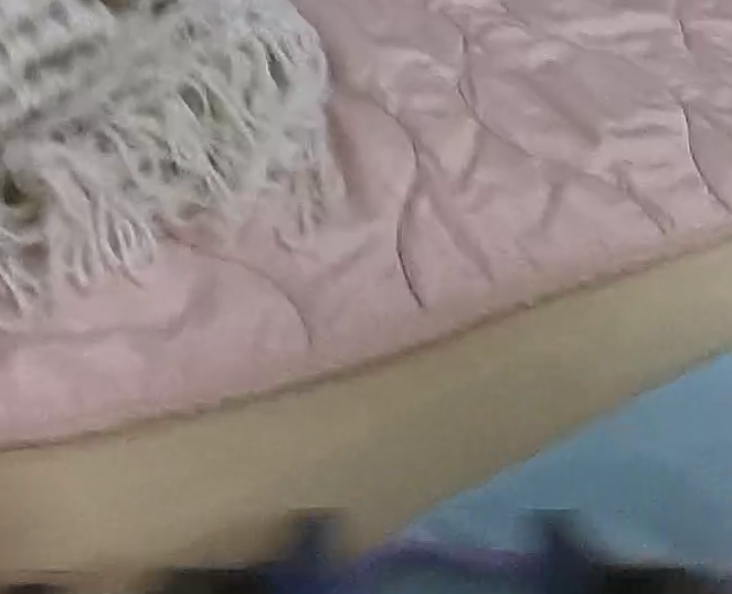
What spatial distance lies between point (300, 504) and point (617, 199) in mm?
145

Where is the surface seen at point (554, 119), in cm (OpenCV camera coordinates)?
(6.6, -6.4, 28.6)

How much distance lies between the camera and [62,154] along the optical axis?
8.26 inches

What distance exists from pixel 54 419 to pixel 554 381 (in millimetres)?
128

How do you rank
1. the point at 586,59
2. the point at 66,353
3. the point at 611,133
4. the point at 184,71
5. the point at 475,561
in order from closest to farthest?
the point at 475,561 → the point at 66,353 → the point at 184,71 → the point at 611,133 → the point at 586,59

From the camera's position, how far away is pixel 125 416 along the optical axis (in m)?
0.193

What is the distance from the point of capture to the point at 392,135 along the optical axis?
0.875ft

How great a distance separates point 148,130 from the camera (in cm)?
22.6

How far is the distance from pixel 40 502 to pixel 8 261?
0.214ft

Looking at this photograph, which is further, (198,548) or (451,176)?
(451,176)

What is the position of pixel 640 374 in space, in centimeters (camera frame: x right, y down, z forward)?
(7.5, 2.1, 21.7)

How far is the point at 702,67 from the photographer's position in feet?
1.091

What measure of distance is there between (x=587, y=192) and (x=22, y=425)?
182 millimetres

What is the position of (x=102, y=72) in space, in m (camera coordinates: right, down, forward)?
(-0.073, -0.062, 0.214)

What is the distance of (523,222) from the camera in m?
0.245

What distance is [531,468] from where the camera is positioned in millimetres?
188

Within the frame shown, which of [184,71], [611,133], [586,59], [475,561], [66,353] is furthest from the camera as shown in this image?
[586,59]

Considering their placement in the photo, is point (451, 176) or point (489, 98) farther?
point (489, 98)

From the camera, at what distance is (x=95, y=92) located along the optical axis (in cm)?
21.4

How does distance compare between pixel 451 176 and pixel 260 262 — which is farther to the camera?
pixel 451 176

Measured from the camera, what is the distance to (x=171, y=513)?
18.1 cm

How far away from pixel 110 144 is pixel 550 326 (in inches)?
5.22

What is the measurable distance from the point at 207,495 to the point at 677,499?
11.1cm
